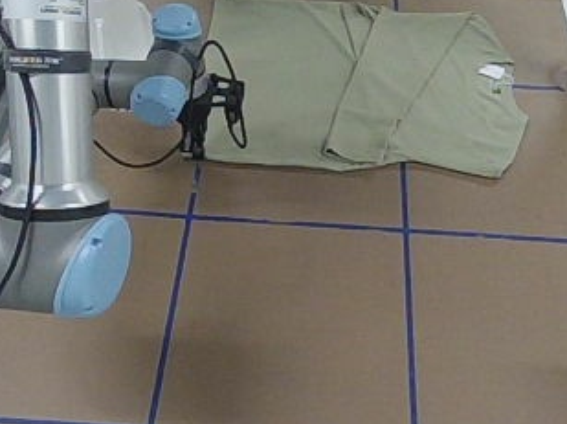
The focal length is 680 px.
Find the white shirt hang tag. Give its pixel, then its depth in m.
(490, 70), 1.473 m
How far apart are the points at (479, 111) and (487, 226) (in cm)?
29.6
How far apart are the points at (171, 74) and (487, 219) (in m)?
0.630
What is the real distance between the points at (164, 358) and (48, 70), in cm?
55.0
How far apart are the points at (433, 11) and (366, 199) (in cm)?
60.9
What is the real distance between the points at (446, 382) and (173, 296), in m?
0.471
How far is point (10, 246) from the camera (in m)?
0.707
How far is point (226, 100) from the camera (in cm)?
116.4
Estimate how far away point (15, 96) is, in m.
0.681
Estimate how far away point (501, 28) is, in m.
1.572
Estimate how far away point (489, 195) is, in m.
1.290
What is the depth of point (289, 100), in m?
1.434
